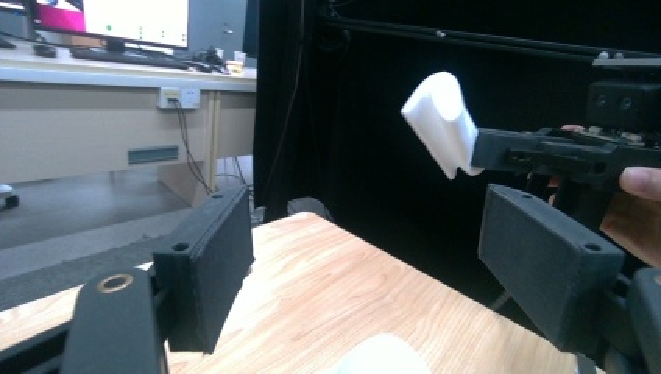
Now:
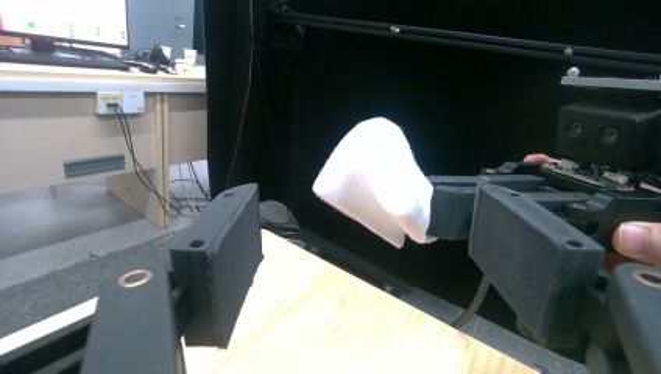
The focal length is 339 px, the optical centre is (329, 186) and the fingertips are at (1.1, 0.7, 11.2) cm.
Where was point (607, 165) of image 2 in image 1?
[624, 128]
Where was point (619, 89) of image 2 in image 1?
[636, 67]
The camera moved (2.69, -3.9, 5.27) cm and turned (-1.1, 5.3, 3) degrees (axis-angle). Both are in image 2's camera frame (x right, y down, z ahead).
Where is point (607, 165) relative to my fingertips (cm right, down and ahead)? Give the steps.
In image 1: (624, 128)
Lens distortion: small
With the camera's turn undone = (624, 128) rotated by (1.1, -5.3, -3) degrees = (571, 112)
Disparity in y = 112 - 165 = -53 px
Pixels from centre = 112 - 186 = -74 px
Depth = (focal length · move down - pixels from centre · move ahead) / disparity = (339 · (-3.9) - (-74) · 5.27) / (-53) = (-1322.1 - (-389.98)) / (-53) = -932.12 / (-53) = 17.6 cm
Right of the camera ≈ 14.7 cm
Down from the camera ≈ -1.1 cm
From the fingertips = (right, down, depth) - fingertips = (14.7, -1.1, 17.6) - (1.1, 0.7, 11.2) = (13.6, -1.8, 6.4) cm
Between the fingers? no
